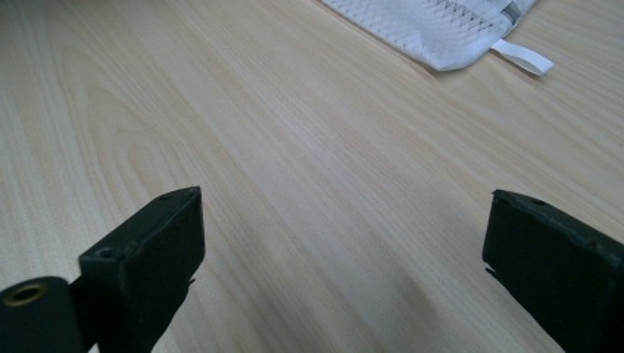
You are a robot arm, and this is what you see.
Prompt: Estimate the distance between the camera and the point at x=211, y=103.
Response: 16.8 centimetres or so.

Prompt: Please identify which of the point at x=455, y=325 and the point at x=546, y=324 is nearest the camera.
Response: The point at x=546, y=324 is closer to the camera.

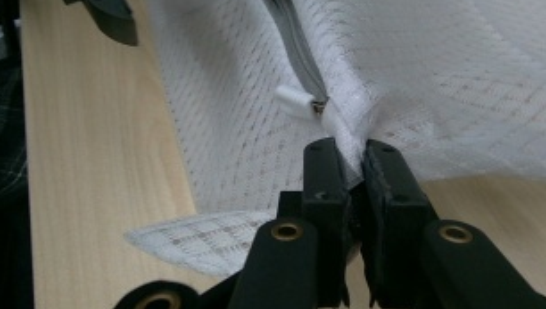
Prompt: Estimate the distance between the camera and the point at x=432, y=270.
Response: 6.1 centimetres or so.

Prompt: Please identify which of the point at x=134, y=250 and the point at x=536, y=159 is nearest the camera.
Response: The point at x=536, y=159 is closer to the camera.

